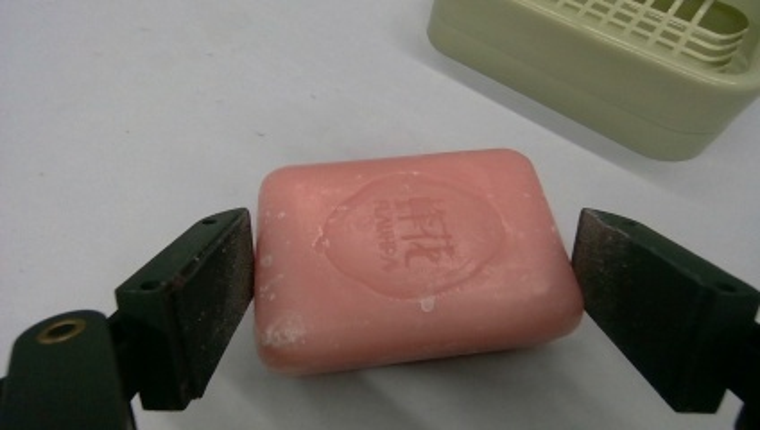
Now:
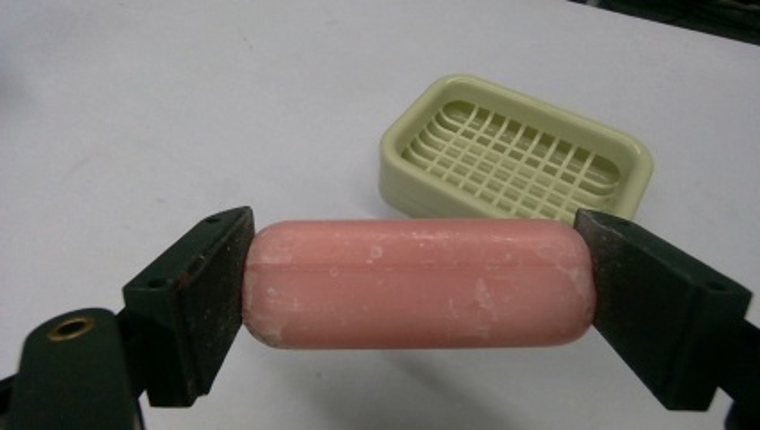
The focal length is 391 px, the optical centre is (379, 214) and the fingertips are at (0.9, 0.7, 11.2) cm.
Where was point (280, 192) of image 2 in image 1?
[299, 30]
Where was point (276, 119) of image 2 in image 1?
out of view
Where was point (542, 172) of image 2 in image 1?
[650, 8]
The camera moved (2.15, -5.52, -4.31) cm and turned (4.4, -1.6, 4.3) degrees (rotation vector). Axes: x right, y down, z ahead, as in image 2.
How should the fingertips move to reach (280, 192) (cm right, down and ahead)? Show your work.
Match in image 1: (299, 30)
Lens distortion: small
Corrected for the turn = (299, 30) rotated by (-4.4, 1.6, -4.3) degrees = (301, 72)
Parallax in y = 72 - 192 = -120 px
Pixels from centre = 72 - 214 = -142 px
Depth = (focal length * move down - pixels from centre * move ahead) / parallax = (391 * (-5.52) - (-142) * (-4.31)) / (-120) = (-2158.32 - 612.02) / (-120) = -2770.34 / (-120) = 23.1 cm
Right of the camera = (x - centre x) * depth / focal length = (280 - 379) * 23.1 / 391 = -5.8 cm
Down from the camera = (y - centre y) * depth / focal length = (192 - 214) * 23.1 / 391 = -1.3 cm
Offset = (right, down, depth) - fingertips = (-5.8, -1.3, 23.1) - (0.9, 0.7, 11.2) = (-6.7, -2.0, 11.9) cm
Would the fingertips close on that exact spot? no
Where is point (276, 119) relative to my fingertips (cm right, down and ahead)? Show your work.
Match in image 1: out of view, so can't triangulate
Depth by eye ≈ 26.4 cm
Right of the camera = (x - centre x) * depth / focal length = (276 - 379) * 26.4 / 391 = -7.0 cm
Down from the camera = (y - centre y) * depth / focal length = (119 - 214) * 26.4 / 391 = -6.4 cm
Offset = (right, down, depth) - fingertips = (-7.0, -6.4, 26.4) - (0.9, 0.7, 11.2) = (-7.9, -7.1, 15.2) cm
Would the fingertips close on that exact spot? no
